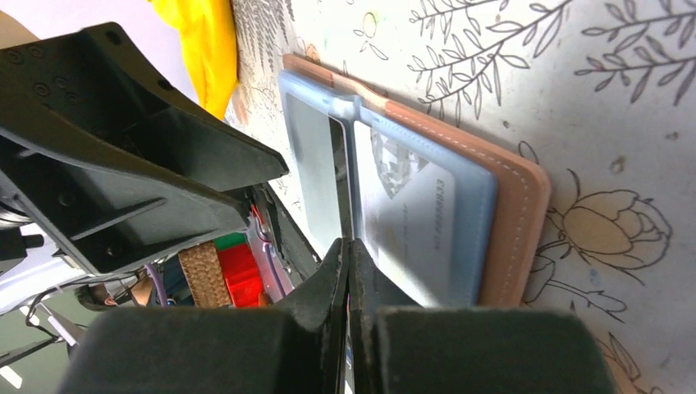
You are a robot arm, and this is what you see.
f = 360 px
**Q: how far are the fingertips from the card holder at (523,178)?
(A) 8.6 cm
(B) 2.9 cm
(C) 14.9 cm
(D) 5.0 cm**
(A)

